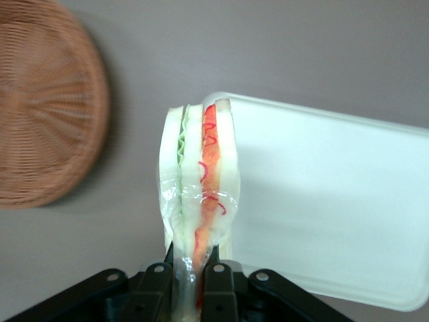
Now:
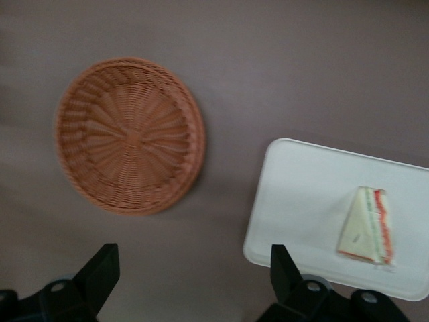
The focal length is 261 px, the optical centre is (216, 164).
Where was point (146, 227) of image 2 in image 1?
[48, 224]
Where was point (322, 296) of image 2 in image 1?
on the gripper
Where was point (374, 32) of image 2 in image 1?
out of view
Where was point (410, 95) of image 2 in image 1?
[393, 31]
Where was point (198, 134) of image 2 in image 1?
[98, 89]
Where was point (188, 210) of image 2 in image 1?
[102, 199]
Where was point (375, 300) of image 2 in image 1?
on the gripper
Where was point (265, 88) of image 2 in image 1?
[196, 26]
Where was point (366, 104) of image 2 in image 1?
[334, 45]
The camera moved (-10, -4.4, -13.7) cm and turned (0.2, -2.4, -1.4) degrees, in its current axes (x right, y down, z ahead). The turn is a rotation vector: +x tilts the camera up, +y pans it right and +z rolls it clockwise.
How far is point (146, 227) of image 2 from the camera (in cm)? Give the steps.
Match in image 1: (48, 224)
Lens distortion: small
Corrected for the turn = (48, 224) rotated by (-0.2, 2.4, 1.4) degrees = (62, 220)
Shift in x = 62 - 146 = -84 px
Pixels from centre = 62 - 216 = -154 px
Depth = (focal length · move right - pixels from centre · move ahead) / shift = (261 · (-10) - (-154) · (-13.7)) / (-84) = (-2610 - 2109.8) / (-84) = -4719.8 / (-84) = 56.2 cm
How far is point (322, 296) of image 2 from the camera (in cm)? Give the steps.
Match in image 1: it moves with the camera, so can't triangulate
Depth ≈ 9.8 cm
